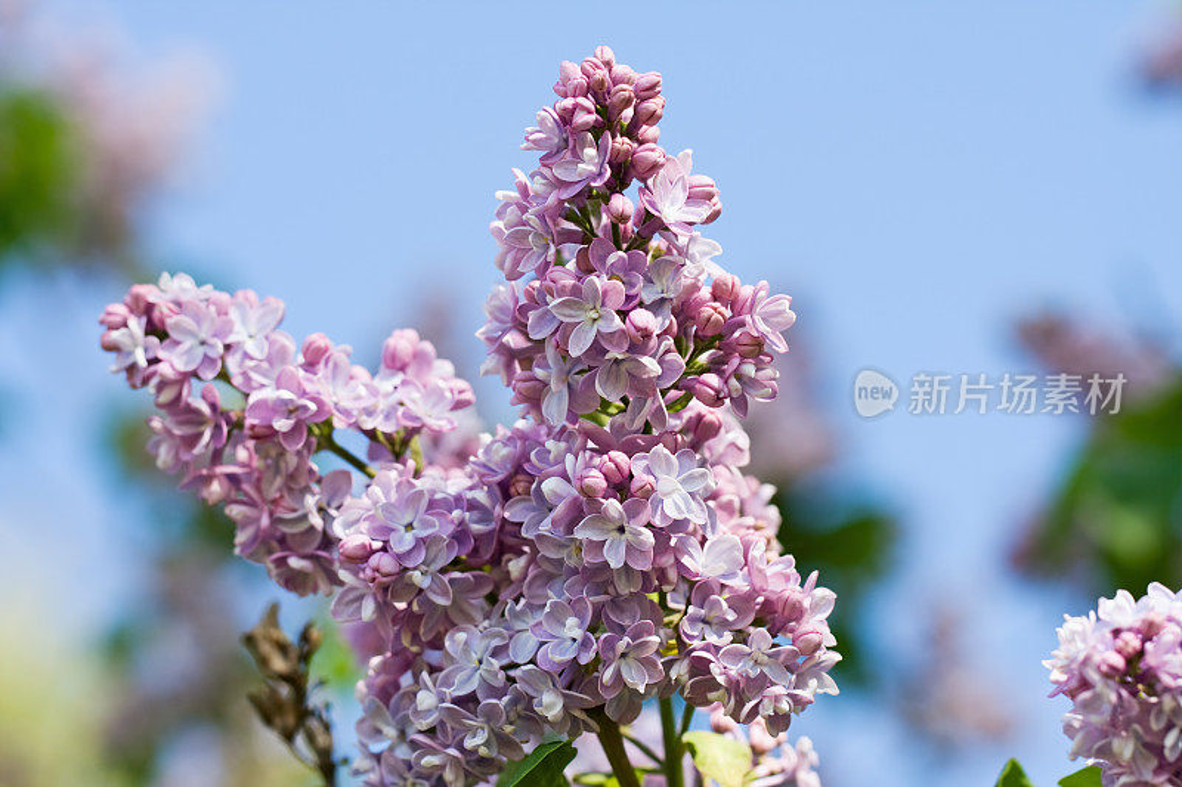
Camera-to-spot at pixel [664, 220] range?
roughly 19.5 inches
Depth reading at the individual lilac floret seen at [619, 535]?
roughly 18.8 inches
Say how far the spot at pixel [664, 220] is from the individual lilac floret seen at [619, 535].
roughly 3.1 inches
I'd like the distance from the camera to the spot at pixel [528, 442].
roughly 20.3 inches
What is the Euclidean distance between the spot at pixel [566, 177] and the spot at pixel [288, 536]?
roughly 5.0 inches
is the spot at pixel [566, 177] further away than 40 inches from cam
Write 1 for yes and 0 for no.
0
In this picture, how far from the camera is the spot at pixel [288, 536]?
roughly 21.3 inches
